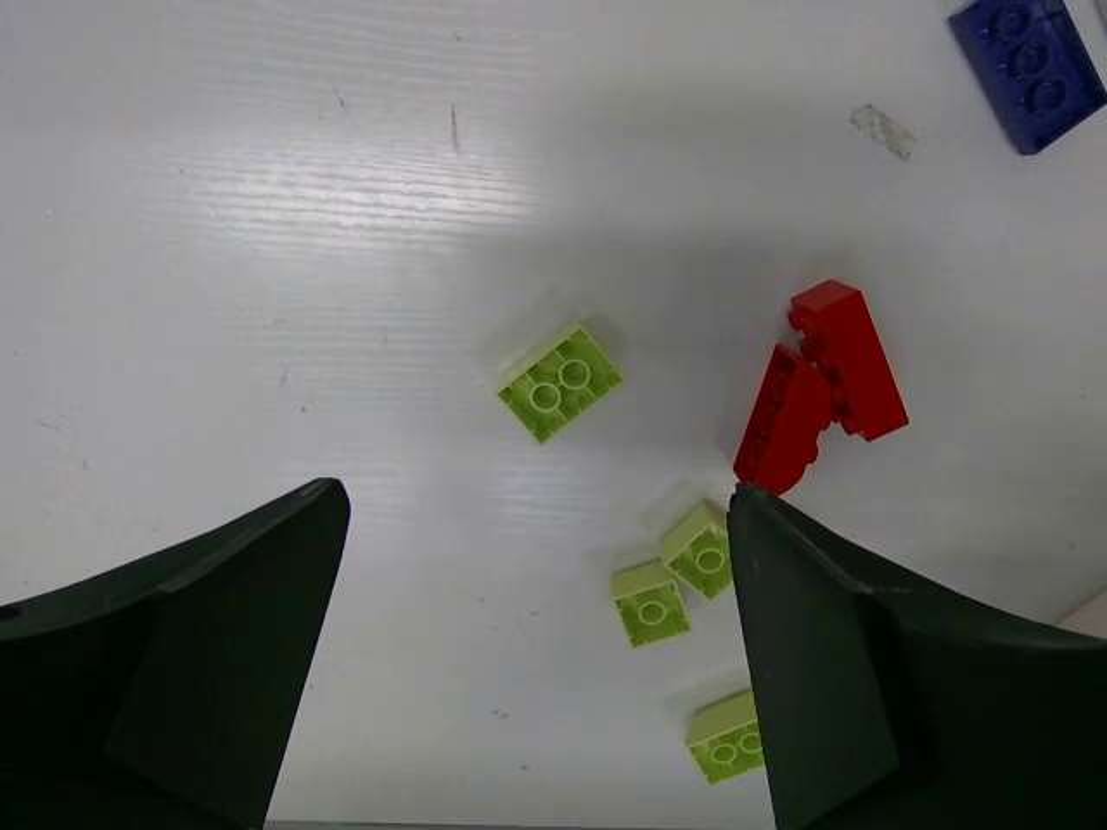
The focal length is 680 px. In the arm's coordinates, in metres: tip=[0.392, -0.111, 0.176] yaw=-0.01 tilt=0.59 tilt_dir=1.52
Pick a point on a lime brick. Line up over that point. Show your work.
Lime brick: pixel (561, 383)
Spot straight below the gripper: (532, 364)
Gap right in the image ≈ 0.012 m
Gap up in the image ≈ -0.008 m
Image right, in the arm's axes = (cos(yaw), sin(yaw)) = (cos(-0.01), sin(-0.01)) = (1.000, -0.010)
Image up, in the arm's axes = (-sin(yaw), cos(yaw)) = (0.010, 1.000)
Move = gap right * image right + gap up * image up = 0.012 * (1.000, -0.010) + (-0.008) * (0.010, 1.000) = (0.012, -0.008) m
Goal = tip + move = (0.392, -0.111) + (0.012, -0.008) = (0.404, -0.119) m
Length of the move = sqrt(0.012^2 + (-0.008)^2) = 0.014 m
Already lined up (within 0.02 m)? 0.014 < 0.02, so yes
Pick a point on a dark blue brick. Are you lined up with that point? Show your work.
Dark blue brick: pixel (1033, 70)
Spot straight below the gripper: (532, 364)
Gap right in the image ≈ 0.194 m
Gap up in the image ≈ 0.116 m
Image right, in the arm's axes = (cos(yaw), sin(yaw)) = (cos(-0.01), sin(-0.01)) = (1.000, -0.010)
Image up, in the arm's axes = (-sin(yaw), cos(yaw)) = (0.010, 1.000)
Move = gap right * image right + gap up * image up = 0.194 * (1.000, -0.010) + 0.116 * (0.010, 1.000) = (0.195, 0.114) m
Goal = tip + move = (0.392, -0.111) + (0.195, 0.114) = (0.587, 0.003) m
Length of the move = sqrt(0.195^2 + 0.114^2) = 0.226 m
Lined up (within 0.02 m)? 0.226 >= 0.02, so no
